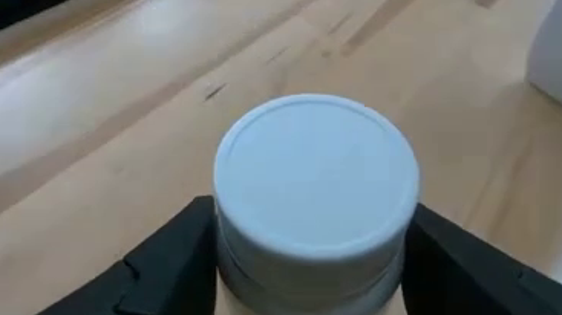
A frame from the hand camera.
How do the point at x=553, y=225 and the white pill bottle at x=313, y=214 compare, which is closer to the camera?
=> white pill bottle at x=313, y=214
Judging from the image, how far is the cap at x=313, y=295 from the point at x=553, y=225, in inches? Round it. Digits only.
=> 7
Distance of the point at x=13, y=194 from the lens, in inches? Round it. Digits only.
=> 8
Checking: how far is the point at x=369, y=123 from the white pill bottle at x=313, y=214, in inches? Round it. Digits only.
=> 1
